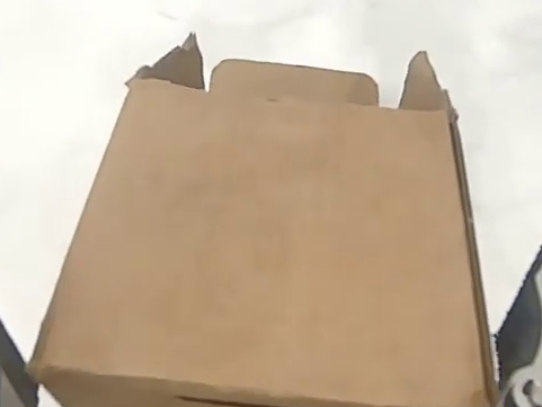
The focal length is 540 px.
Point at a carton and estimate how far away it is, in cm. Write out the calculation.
Position in the image: (268, 251)
Edges: (67, 253), (481, 284)
Apparent span = sqrt((481 - 67)^2 + (284 - 253)^2) = 415 px
Physical span: about 7.8 cm
Distance from the camera = focal length * physical span / apparent span = 540 * 7.8 / 415 = 10.1 cm
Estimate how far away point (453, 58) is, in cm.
28.1
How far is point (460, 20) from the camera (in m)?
0.302
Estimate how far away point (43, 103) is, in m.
0.251
